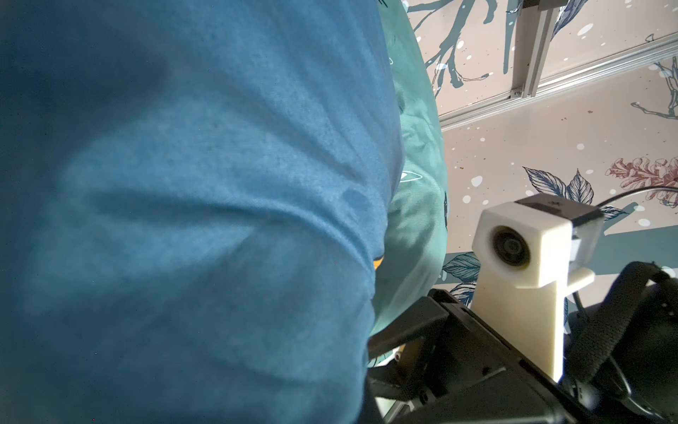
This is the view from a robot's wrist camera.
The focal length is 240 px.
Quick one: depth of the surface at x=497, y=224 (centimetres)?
12.0 centimetres

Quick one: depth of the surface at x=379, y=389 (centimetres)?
14.3 centimetres

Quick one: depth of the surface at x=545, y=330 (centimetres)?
11.9 centimetres

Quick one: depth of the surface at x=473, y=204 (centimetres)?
74.0 centimetres

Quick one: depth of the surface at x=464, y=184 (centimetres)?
76.7 centimetres

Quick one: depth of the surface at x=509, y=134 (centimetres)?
73.6 centimetres

